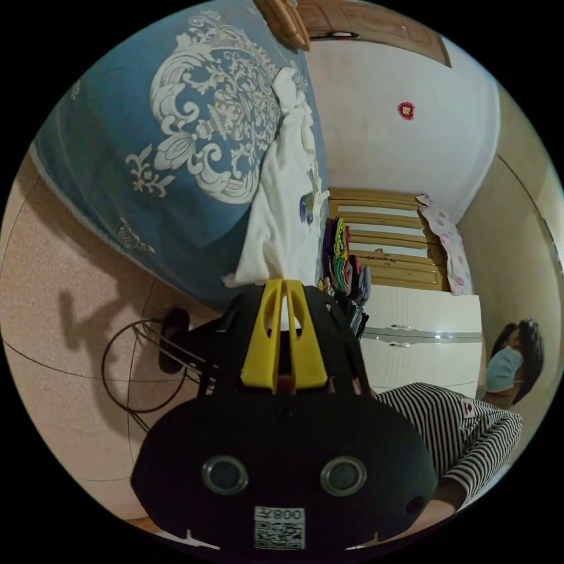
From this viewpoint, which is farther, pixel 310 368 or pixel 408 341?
pixel 408 341

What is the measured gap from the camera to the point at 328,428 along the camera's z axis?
41mm

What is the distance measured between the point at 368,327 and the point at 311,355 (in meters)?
2.298

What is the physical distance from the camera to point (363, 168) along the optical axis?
230.5cm

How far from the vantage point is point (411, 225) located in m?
2.278

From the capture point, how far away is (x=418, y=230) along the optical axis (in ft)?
7.223

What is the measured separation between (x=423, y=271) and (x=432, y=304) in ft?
1.804

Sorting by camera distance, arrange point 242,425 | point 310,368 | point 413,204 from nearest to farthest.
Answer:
point 242,425 < point 310,368 < point 413,204

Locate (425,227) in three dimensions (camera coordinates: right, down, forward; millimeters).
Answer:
(2452, -1036, 2130)

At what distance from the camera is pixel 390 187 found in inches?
96.40

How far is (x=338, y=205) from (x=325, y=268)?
2.365 meters

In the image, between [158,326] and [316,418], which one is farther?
[158,326]

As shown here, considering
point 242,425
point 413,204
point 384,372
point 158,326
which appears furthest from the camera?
point 413,204

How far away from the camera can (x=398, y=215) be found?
2.426 meters

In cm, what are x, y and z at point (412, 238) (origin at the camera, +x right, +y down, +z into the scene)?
(216.3, -83.1, 223.4)

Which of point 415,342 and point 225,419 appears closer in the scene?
point 225,419

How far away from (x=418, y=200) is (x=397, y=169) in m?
0.733

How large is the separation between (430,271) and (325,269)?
2003 mm

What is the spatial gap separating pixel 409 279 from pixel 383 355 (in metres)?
1.213

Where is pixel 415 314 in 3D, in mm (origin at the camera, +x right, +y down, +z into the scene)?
(1797, 368, 1837)

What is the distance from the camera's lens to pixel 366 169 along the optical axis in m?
2.294

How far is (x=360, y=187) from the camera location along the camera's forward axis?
2752 mm

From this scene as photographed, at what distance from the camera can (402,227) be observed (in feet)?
7.754
